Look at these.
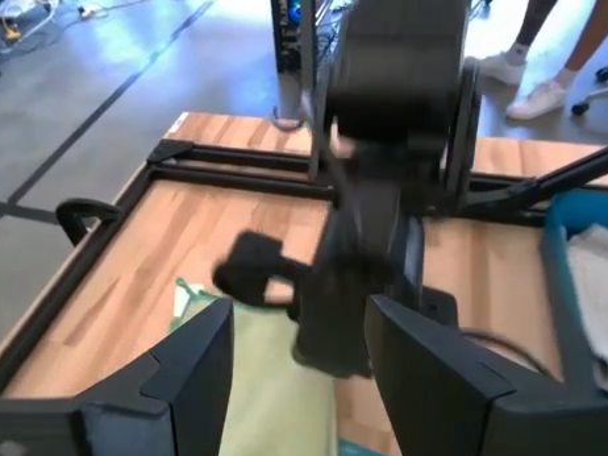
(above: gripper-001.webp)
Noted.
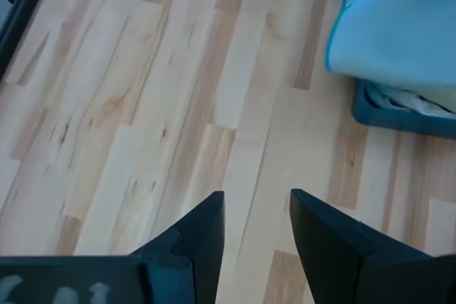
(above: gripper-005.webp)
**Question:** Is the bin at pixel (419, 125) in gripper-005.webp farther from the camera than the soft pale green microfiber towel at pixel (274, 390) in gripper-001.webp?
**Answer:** no

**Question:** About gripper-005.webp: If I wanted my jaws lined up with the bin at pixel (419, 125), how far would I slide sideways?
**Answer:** right 22.5 cm

